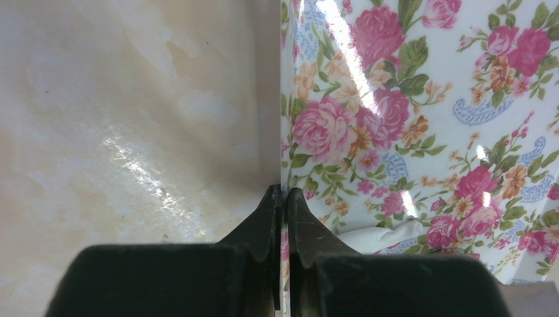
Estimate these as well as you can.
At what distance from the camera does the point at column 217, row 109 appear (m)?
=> 0.124 metres.
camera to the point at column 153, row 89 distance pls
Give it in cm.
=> 11.5 centimetres.
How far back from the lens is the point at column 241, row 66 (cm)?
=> 11.8 centimetres.
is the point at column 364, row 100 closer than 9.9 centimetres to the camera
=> Nope.
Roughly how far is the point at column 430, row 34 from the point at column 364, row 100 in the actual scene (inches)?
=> 1.6 inches.
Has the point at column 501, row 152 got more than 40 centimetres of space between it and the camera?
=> Nope.
